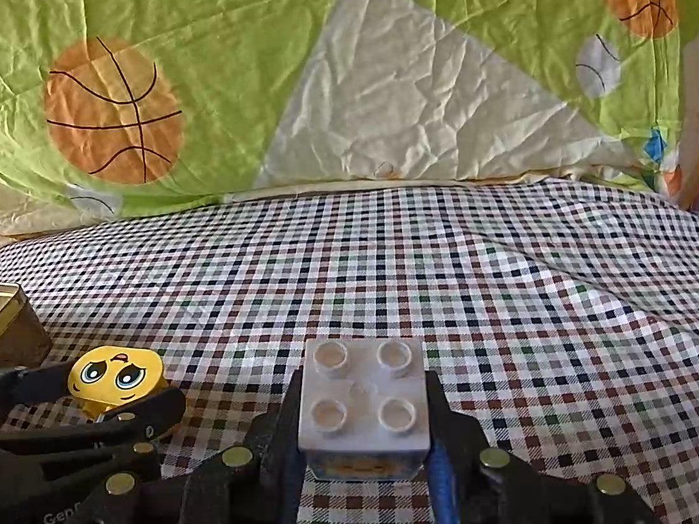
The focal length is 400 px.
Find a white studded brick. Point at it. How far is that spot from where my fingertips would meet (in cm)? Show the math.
Where the fingertips would meet: at (364, 388), depth: about 12.9 cm
White studded brick: at (364, 400), depth: about 9.3 cm
Forward = object depth - fingertip depth = 9.3 - 12.9 = -3.6 cm
Right of the fingertips: about 0.0 cm
Down from the fingertips: about -0.7 cm
Total distance = sqrt(forward^2 + right^2 + down^2) = sqrt((-3.6)^2 + 0.0^2 + (-0.7)^2) = 3.7 cm
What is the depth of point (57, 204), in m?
0.354
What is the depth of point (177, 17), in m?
0.256
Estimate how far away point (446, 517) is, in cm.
6.8
